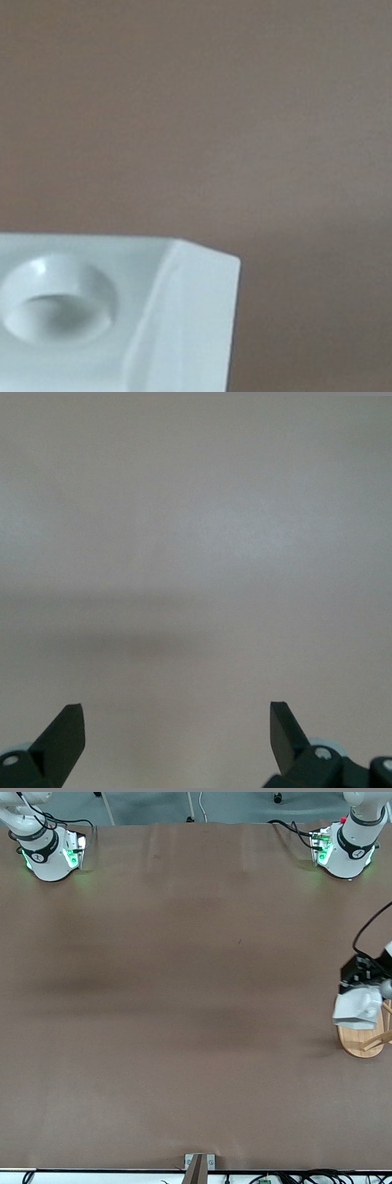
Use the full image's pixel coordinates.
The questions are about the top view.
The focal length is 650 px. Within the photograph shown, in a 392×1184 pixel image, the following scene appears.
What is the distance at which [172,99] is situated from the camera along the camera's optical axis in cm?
55.3

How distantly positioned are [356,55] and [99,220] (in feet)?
0.896

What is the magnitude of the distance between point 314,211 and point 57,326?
1.608ft

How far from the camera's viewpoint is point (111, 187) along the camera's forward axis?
529 millimetres

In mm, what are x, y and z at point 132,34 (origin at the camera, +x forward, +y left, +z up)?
(549, 54, 132)

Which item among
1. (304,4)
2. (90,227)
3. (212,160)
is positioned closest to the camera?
(90,227)

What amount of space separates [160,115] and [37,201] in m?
0.125

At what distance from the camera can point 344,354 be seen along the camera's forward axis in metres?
0.579

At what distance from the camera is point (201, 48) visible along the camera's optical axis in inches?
22.29

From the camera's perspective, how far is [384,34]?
24.51 inches

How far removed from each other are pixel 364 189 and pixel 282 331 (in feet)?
0.478

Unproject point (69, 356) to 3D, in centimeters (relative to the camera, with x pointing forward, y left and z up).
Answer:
(10.4, 2.1, -2.6)

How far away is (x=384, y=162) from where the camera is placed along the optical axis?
610 millimetres

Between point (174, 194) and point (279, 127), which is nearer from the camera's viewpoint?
point (174, 194)

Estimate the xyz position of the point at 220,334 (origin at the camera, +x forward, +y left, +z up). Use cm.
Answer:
(13.7, -0.5, -2.9)

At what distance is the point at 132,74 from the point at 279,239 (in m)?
0.187

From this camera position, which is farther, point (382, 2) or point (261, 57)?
point (382, 2)

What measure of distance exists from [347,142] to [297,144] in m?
0.047

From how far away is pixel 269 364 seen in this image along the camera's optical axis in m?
0.556

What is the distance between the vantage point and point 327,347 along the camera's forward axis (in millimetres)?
575

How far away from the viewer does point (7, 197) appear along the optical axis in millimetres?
501

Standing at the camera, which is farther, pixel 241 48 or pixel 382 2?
pixel 382 2

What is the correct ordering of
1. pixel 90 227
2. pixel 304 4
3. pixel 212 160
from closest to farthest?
1. pixel 90 227
2. pixel 212 160
3. pixel 304 4
